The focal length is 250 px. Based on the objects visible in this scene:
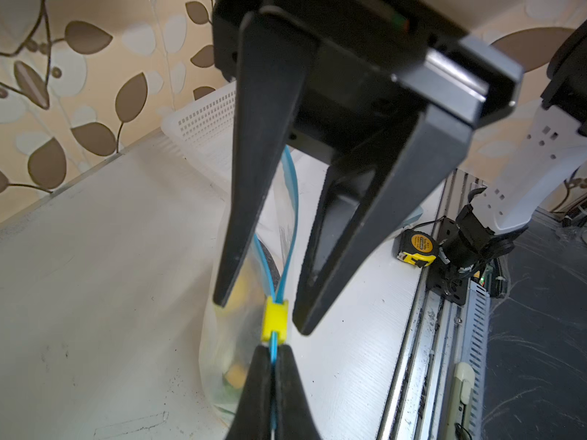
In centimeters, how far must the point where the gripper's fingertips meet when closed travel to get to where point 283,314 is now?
1.8

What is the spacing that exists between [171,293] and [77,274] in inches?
6.56

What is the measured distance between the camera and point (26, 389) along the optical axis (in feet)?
0.988

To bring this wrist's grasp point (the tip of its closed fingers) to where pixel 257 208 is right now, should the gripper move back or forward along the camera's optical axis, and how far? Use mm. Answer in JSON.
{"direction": "back", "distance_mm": 17}

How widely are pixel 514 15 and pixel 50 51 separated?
877 millimetres

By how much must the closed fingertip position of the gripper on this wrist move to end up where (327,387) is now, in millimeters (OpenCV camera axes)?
(59, 188, 285)

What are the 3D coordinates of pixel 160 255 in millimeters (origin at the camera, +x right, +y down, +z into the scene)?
(-251, 62, 440)

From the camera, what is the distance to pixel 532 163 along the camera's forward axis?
338 millimetres

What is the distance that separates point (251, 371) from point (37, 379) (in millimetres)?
442

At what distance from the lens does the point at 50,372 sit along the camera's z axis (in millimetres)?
316

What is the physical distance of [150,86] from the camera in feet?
1.906

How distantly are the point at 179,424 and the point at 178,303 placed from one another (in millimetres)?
156

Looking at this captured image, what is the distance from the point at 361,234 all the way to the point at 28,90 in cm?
60.7

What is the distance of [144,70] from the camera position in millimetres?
552

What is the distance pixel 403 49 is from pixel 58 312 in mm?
526

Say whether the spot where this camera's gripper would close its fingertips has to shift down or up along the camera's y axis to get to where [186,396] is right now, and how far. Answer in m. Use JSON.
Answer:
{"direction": "down", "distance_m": 0.184}

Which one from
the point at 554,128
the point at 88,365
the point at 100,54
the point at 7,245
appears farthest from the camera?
the point at 100,54

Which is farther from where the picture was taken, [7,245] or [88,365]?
[7,245]

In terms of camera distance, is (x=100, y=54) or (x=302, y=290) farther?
(x=100, y=54)

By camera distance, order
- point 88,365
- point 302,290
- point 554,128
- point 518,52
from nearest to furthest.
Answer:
point 302,290 → point 554,128 → point 88,365 → point 518,52

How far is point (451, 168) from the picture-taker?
0.078 meters

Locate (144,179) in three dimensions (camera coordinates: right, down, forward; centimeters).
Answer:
(-33.9, -8.5, 52.7)

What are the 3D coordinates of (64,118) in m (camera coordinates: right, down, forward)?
(-0.457, -0.189, 0.449)

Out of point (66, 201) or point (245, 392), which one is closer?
point (245, 392)

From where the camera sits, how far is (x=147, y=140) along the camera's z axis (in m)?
0.600

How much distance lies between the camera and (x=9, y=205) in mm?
429

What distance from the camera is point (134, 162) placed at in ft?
1.808
